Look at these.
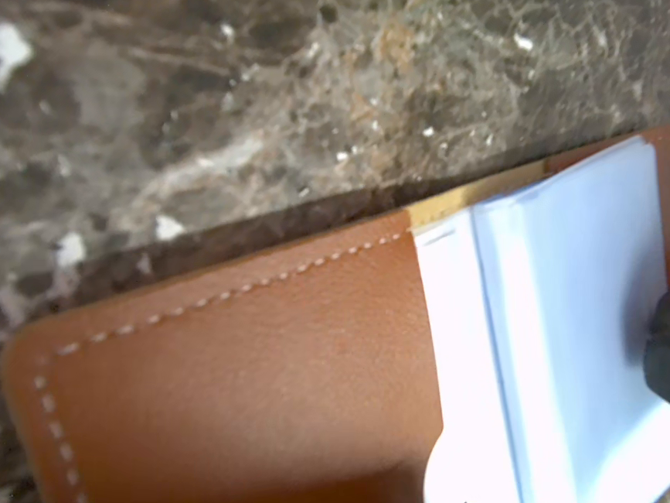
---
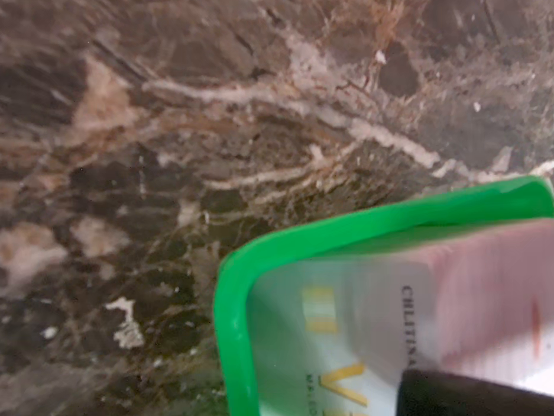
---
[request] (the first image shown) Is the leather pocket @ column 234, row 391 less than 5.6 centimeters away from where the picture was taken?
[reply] no
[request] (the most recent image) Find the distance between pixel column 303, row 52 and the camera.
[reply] Looks like 11.4 centimeters.
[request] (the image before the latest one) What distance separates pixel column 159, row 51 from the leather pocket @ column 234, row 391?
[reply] It's about 4.6 centimeters.
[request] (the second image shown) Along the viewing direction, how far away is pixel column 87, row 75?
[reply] Roughly 9.7 centimeters from the viewpoint.
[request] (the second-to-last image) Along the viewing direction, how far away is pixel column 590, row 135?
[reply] About 12.7 centimeters.
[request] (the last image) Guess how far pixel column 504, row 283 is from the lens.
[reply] 9.0 centimeters or so.
